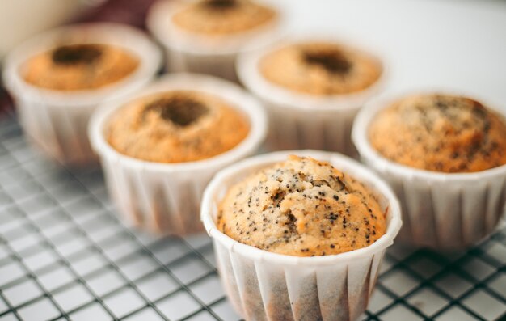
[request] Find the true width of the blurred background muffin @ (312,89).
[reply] About 6.3cm
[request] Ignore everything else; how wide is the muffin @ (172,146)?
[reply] About 6.7cm
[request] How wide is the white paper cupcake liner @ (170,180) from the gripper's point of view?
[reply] About 6.9cm
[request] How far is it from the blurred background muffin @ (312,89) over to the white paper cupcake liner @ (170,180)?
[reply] About 8.5cm
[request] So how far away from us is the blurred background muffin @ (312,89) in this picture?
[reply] About 37.6cm
